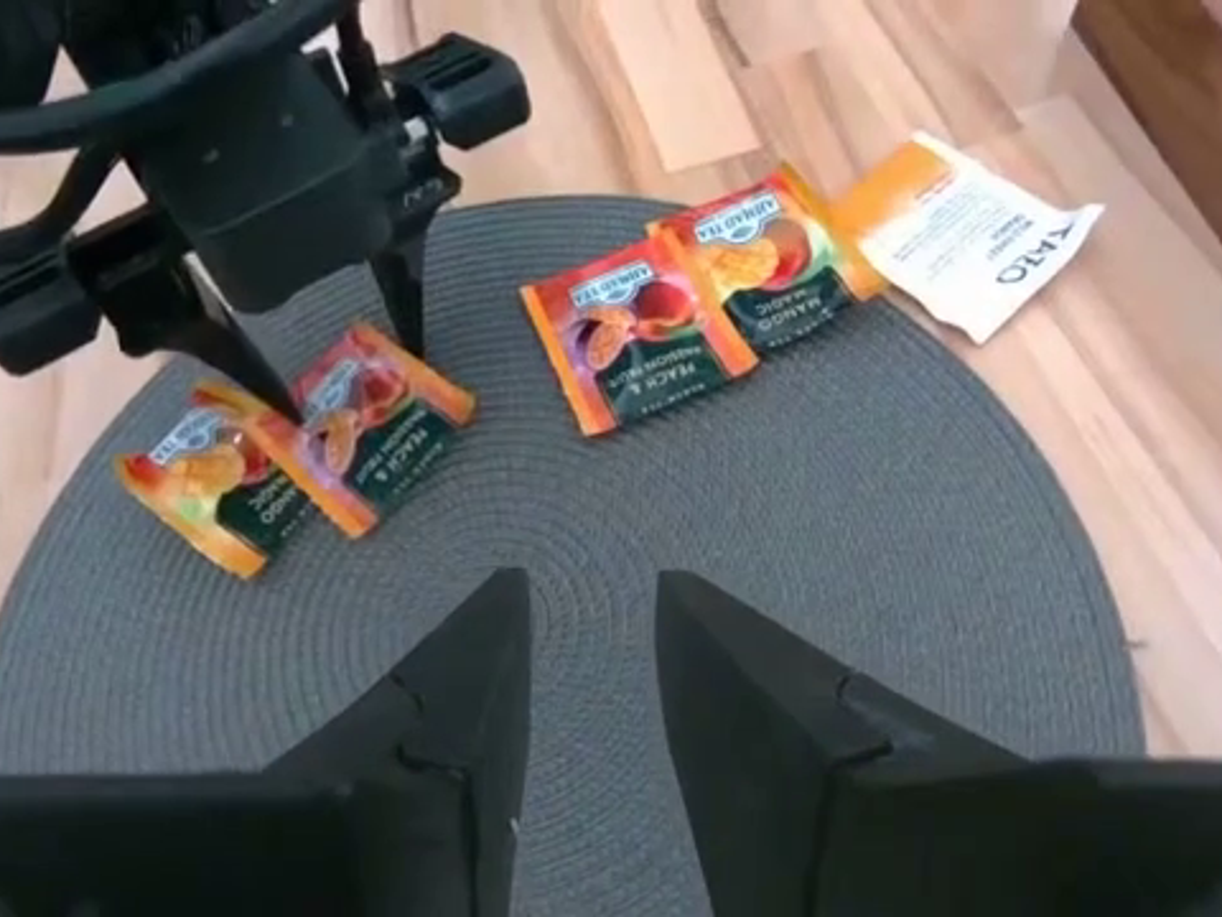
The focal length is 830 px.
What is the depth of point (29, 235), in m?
0.249
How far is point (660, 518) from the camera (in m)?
0.275
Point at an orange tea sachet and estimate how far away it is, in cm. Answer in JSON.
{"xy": [637, 332], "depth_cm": 30.5}
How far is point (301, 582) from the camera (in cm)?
28.9
